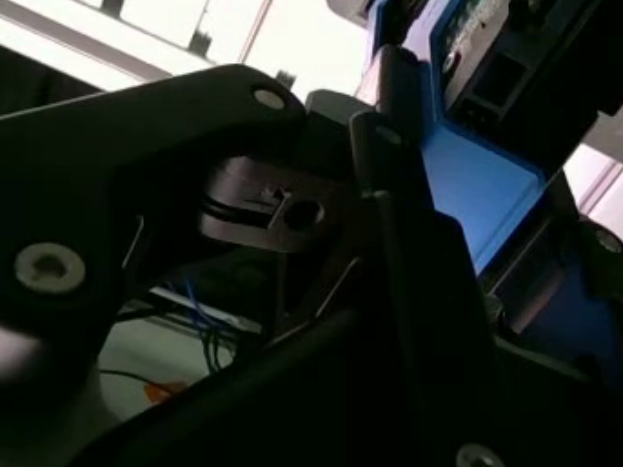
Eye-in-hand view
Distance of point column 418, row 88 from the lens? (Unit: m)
Its depth is about 0.139 metres.
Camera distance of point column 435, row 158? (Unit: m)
I'd estimate 0.127 metres.
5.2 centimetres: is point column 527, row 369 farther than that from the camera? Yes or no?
yes
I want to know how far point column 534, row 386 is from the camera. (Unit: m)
Close to 0.089 metres.
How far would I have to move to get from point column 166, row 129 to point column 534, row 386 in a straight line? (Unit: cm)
That's roughly 5.8 centimetres.
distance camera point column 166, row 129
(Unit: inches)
Around 3.8 inches.
